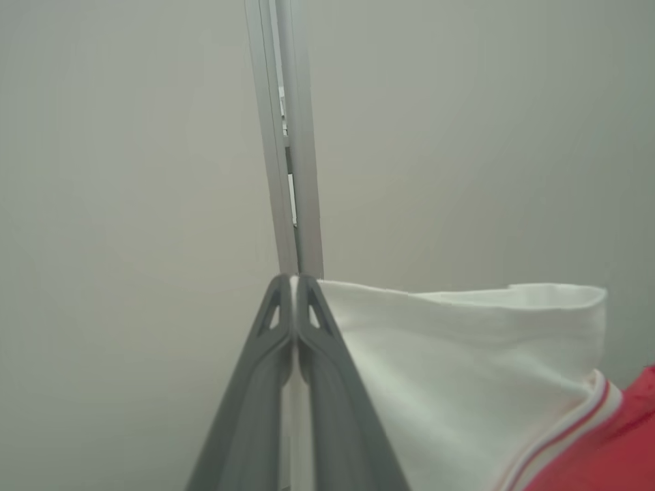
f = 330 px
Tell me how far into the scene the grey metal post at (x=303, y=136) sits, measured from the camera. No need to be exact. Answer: ~47 centimeters
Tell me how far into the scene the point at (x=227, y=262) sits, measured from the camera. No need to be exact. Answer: ~47 centimeters
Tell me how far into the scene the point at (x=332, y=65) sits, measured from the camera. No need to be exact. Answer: ~46 centimeters
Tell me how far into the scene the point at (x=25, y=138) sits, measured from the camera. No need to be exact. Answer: ~34 centimeters
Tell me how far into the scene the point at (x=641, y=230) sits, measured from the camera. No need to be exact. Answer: ~82 centimeters
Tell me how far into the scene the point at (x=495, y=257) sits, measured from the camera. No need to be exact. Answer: ~66 centimeters
